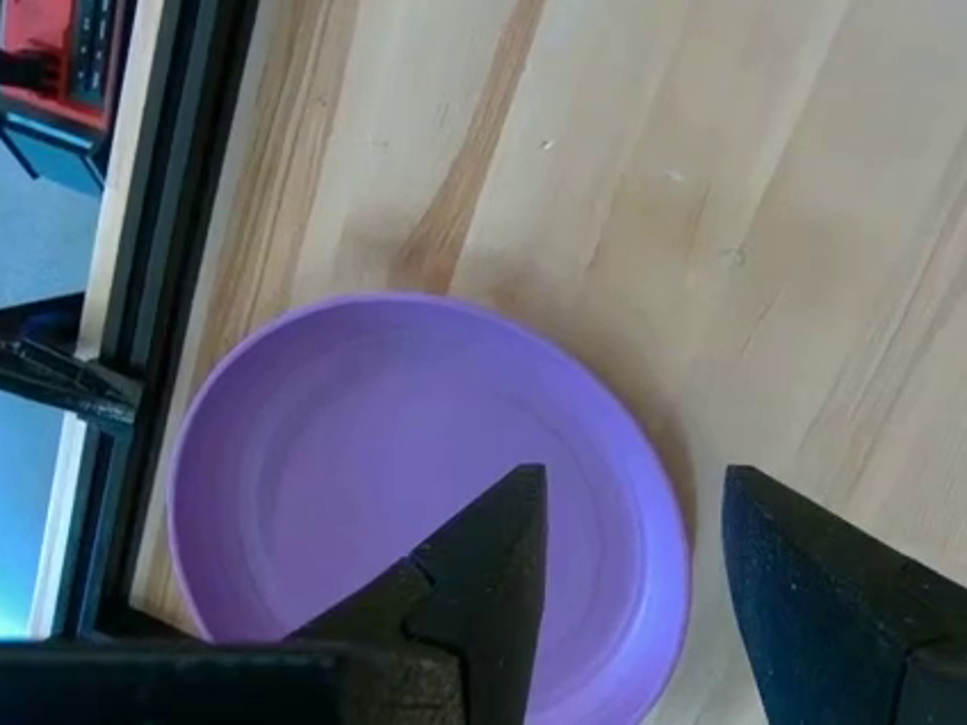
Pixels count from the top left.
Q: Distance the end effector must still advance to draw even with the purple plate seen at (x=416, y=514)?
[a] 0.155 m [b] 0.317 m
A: a
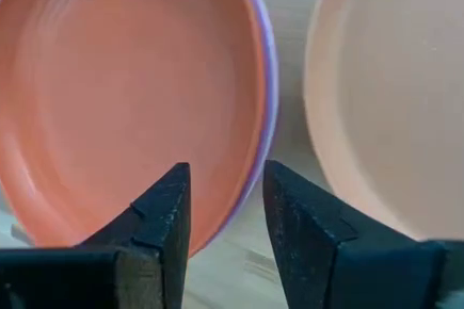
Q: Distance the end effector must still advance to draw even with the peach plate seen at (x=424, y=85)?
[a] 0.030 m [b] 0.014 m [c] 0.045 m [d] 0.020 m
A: c
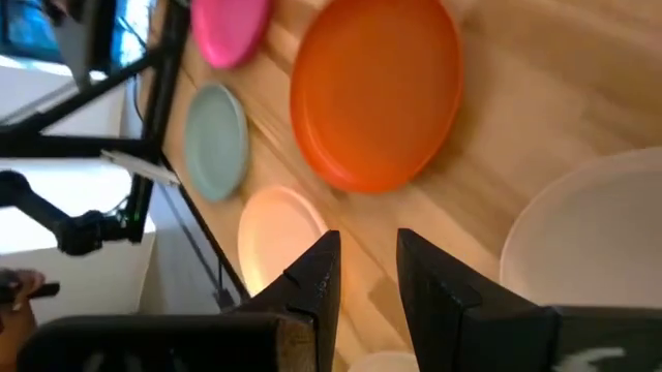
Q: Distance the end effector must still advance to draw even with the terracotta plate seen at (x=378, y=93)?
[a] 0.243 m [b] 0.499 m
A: a
